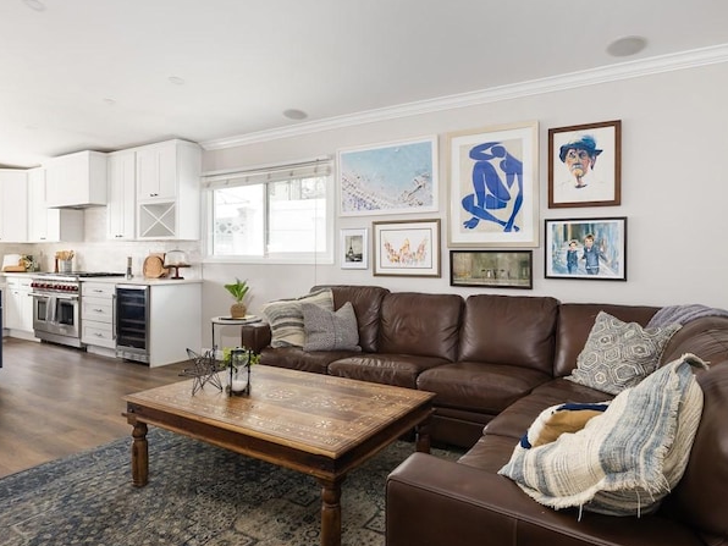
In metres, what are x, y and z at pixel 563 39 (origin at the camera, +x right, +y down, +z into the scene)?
(1.22, -1.43, 2.89)

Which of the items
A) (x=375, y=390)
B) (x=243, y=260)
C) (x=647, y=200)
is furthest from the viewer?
(x=243, y=260)

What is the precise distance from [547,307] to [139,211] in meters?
4.79

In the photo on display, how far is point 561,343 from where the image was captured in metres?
3.12

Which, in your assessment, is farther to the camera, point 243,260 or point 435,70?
point 243,260

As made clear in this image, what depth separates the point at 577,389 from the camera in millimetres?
2602

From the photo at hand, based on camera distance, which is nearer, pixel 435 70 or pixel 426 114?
pixel 435 70

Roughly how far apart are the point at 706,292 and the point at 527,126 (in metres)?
1.69

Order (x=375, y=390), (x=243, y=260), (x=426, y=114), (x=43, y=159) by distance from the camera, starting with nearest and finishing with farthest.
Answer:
(x=375, y=390) → (x=426, y=114) → (x=243, y=260) → (x=43, y=159)

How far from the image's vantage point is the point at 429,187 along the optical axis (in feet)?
13.2

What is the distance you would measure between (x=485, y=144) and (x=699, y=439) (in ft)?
10.2

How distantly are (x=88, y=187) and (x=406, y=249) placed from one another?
4.27 meters

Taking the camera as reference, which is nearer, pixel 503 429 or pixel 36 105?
pixel 503 429

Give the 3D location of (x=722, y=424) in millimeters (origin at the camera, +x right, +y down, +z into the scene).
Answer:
(740, 313, 965)

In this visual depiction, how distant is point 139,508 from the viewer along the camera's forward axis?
2.15m

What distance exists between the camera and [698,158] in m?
3.09

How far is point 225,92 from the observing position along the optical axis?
3804mm

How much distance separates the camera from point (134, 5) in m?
2.50

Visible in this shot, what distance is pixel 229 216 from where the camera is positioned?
541 cm

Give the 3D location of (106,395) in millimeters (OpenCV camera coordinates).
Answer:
(-2200, 1046, 3958)

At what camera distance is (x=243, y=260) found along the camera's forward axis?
5.18 meters

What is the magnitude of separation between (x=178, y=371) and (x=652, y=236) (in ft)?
14.3

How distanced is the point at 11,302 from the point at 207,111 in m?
4.73
